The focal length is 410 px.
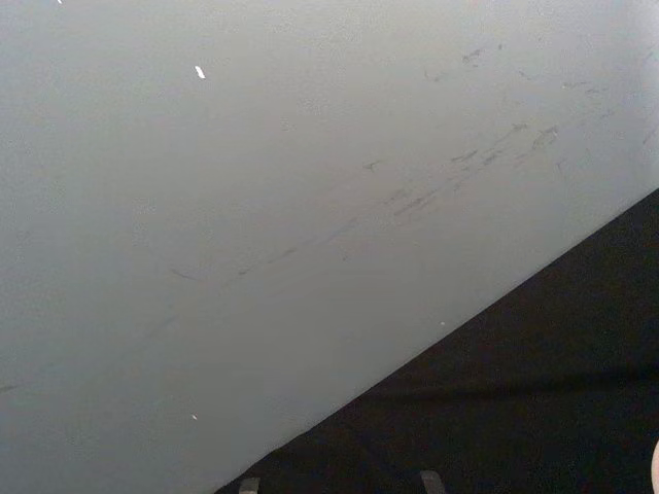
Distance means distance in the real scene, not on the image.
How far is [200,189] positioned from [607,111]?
0.506m

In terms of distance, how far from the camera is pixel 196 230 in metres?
0.356

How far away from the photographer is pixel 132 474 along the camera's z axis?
0.352 metres

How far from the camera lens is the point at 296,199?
384 mm

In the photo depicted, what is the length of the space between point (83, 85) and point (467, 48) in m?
0.372

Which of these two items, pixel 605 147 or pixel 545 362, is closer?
pixel 545 362

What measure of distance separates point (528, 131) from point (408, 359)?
0.977 feet

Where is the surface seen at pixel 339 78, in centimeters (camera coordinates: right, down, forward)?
(0.8, -15.6, 38.9)

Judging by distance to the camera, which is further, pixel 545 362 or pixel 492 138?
pixel 492 138

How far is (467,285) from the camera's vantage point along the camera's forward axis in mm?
456

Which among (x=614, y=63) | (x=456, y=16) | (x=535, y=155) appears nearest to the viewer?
(x=456, y=16)

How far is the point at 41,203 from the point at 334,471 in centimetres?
31.1

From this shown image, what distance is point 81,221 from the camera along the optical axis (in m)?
0.325

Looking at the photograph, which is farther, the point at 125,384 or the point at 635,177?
the point at 635,177

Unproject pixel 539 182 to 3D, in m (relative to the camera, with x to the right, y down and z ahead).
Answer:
(0.248, -0.070, 0.482)

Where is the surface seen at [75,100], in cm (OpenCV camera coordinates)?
(-20.2, -11.1, 31.7)

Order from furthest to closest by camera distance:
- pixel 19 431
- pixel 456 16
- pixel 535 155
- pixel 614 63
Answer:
pixel 614 63 > pixel 535 155 > pixel 456 16 > pixel 19 431

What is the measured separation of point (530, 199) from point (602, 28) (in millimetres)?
238

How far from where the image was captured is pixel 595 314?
0.378m

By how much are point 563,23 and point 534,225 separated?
24.3 centimetres

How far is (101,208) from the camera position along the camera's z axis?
1.081 feet

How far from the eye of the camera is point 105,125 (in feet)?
1.068

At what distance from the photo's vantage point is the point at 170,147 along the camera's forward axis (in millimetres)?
343
